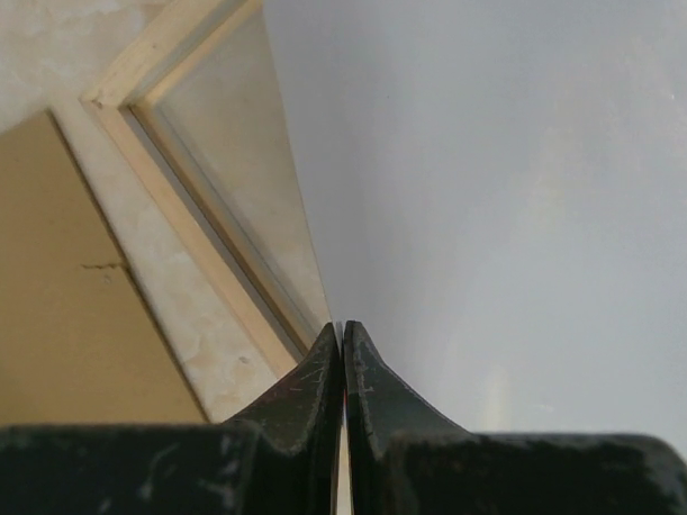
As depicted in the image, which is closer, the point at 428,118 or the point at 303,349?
the point at 428,118

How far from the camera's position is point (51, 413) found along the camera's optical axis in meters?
0.32

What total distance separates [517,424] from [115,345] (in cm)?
22.6

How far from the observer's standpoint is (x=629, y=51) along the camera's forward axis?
0.568 feet

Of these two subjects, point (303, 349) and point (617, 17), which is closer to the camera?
point (617, 17)

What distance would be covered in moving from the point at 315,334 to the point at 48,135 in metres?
0.17

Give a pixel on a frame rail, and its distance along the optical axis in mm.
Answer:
[179,210], 226 mm

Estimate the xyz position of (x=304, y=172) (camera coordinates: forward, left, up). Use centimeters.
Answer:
(22.2, 1.8, 3.8)

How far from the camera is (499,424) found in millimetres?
234

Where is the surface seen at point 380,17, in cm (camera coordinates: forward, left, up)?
(19.4, -1.5, 9.6)

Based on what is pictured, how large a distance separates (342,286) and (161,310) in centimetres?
10.6

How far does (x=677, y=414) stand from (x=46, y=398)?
0.36 metres

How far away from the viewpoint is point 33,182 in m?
0.27

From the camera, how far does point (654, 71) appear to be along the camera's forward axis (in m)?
0.17

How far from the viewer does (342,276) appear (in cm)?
23.3

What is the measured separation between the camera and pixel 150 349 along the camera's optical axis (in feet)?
0.91

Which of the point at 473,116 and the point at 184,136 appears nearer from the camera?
the point at 473,116

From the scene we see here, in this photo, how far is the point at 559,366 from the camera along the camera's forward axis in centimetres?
21.7
